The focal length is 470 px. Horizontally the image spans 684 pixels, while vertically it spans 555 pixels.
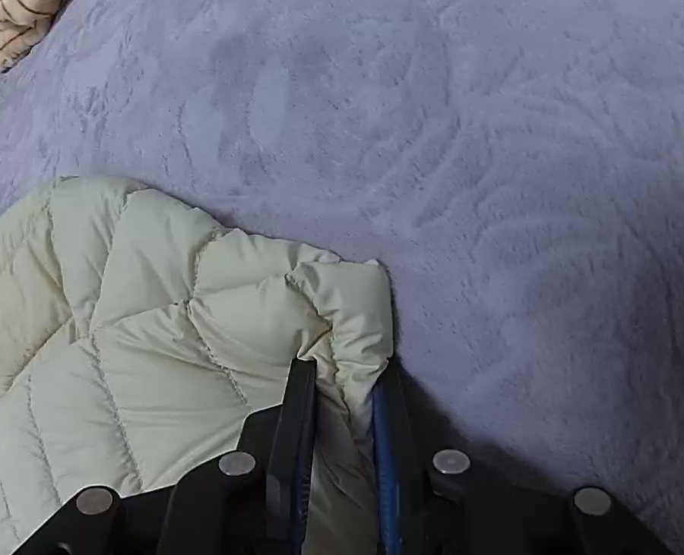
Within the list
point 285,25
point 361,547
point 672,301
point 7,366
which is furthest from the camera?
point 7,366

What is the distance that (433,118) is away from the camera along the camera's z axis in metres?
0.085

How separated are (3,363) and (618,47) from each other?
0.229 m

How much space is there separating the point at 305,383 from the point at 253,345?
0.056 ft

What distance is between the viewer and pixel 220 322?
10.1 centimetres

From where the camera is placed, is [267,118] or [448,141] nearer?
[448,141]

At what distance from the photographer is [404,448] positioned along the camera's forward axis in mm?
73

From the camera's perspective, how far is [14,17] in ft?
0.871

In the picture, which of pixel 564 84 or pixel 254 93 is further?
pixel 254 93

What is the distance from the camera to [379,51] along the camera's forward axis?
0.093 meters

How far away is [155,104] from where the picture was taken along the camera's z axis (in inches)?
5.79

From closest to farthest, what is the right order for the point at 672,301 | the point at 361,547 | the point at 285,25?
the point at 672,301
the point at 361,547
the point at 285,25

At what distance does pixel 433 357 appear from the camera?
0.085 metres

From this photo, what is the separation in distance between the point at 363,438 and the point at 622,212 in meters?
0.061

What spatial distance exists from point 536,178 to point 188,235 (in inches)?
3.22

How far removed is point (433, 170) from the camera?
0.276ft

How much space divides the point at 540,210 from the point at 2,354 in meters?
0.202

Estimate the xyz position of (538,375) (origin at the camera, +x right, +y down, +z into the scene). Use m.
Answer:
(0.033, 0.017, 0.073)

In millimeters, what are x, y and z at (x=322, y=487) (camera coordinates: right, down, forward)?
(-4, 40, 82)

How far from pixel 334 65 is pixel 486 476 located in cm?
9.1

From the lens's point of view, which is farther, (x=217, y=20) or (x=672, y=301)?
(x=217, y=20)

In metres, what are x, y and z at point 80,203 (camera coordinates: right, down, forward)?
(-0.085, -0.023, 0.133)

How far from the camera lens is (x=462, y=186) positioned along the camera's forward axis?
0.263 feet
